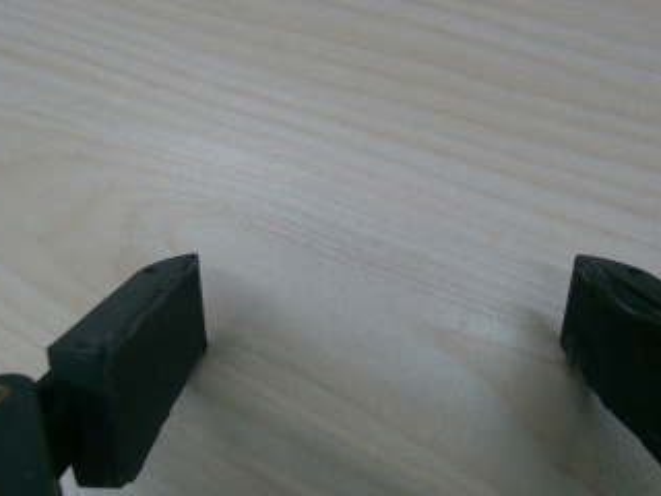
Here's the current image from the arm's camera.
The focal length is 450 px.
Q1. Please report the distance between the lens and pixel (482, 406). Measure in cm.
A1. 9.5

Q2. Range to pixel (502, 308)? Measure in cm.
A2. 10.5

Q3. Looking at this photo, what's the depth of pixel (564, 207)? Measure in cm.
A3. 11.8

Q4. Which of the two, pixel (645, 383) or pixel (552, 331), is further from the camera?
A4. pixel (552, 331)

